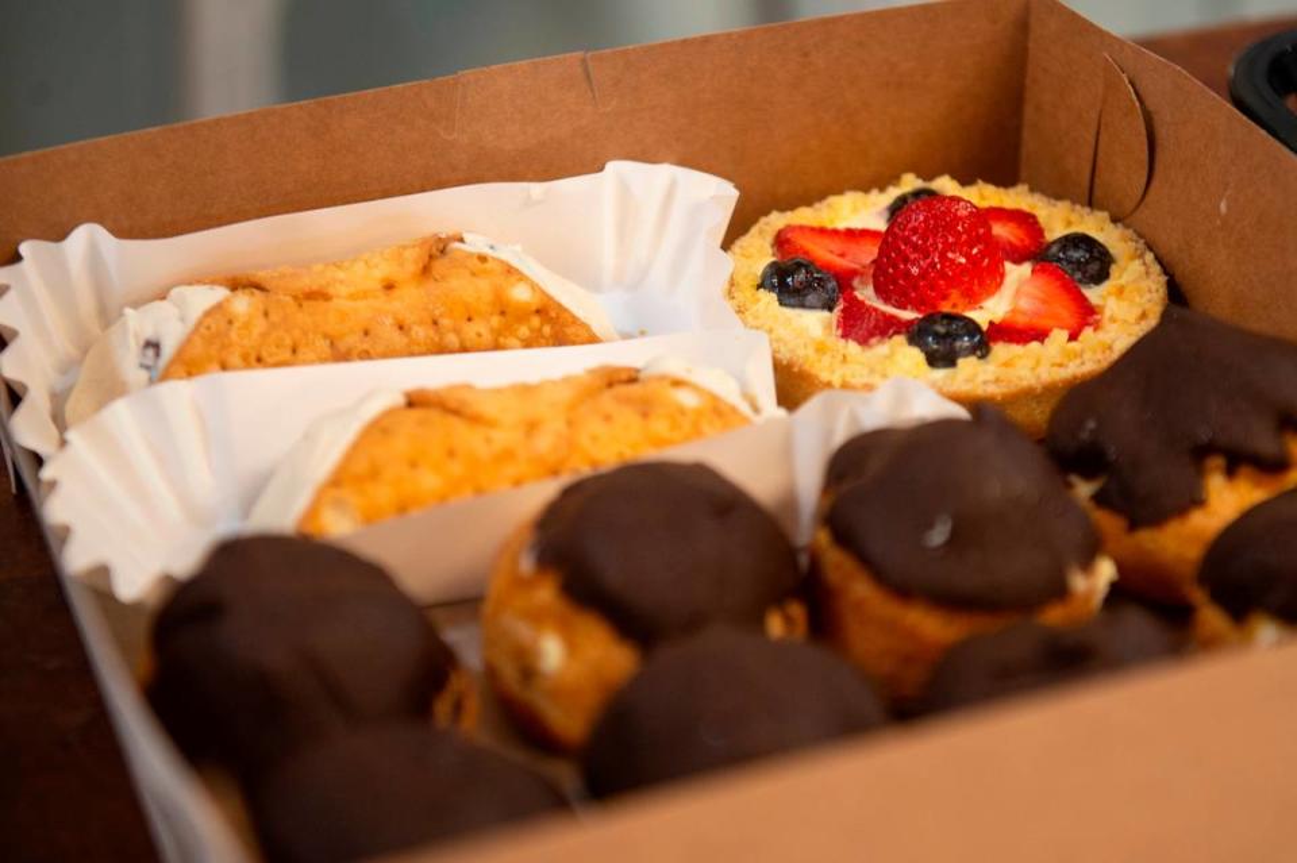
For this photo, is the red strawberry slice at (938, 257) or the white paper liner at (257, 416) closer to the camera? -> The white paper liner.
For this photo, is the spot at pixel (689, 684) or the fruit tart closer to the camera? -> The spot at pixel (689, 684).
For this photo, is the tart crust or the spot at pixel (389, 416) closer to the camera? -> The spot at pixel (389, 416).
For this photo, is the spot at pixel (546, 561) or the blueberry at (947, 338) closer to the camera? -> The spot at pixel (546, 561).
What's the depth to the spot at pixel (1269, 584), in centimetres? Roughly is fine. -> 37 cm.
Tell me the distance between the red strawberry slice at (938, 257) and the tart crust at (972, 377). In centimetres, please. Roughly is fine. -> 3 cm.
How far are the blueberry at (947, 338) and the spot at pixel (689, 684) from each other, in centimetres? Roughly is fine. -> 16 cm.
